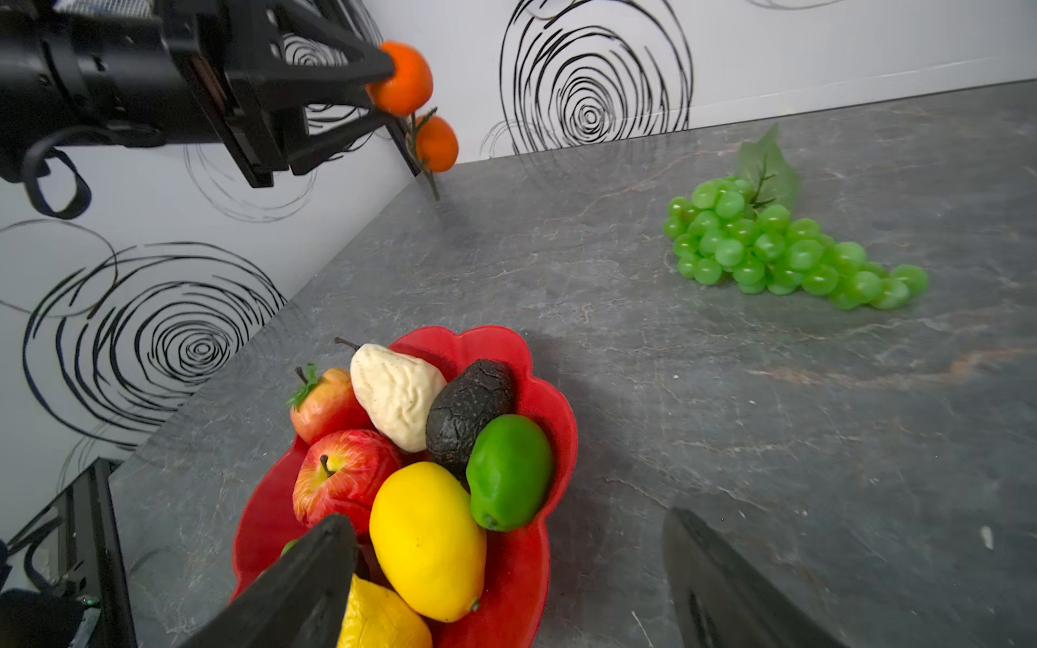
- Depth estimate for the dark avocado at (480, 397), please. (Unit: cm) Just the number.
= 24.9
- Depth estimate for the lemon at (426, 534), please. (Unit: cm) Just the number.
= 19.4
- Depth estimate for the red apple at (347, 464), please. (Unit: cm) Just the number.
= 24.5
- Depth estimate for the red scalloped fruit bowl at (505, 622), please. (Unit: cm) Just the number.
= 18.1
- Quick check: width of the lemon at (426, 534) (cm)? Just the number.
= 5.5
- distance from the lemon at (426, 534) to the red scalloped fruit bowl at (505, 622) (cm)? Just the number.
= 5.6
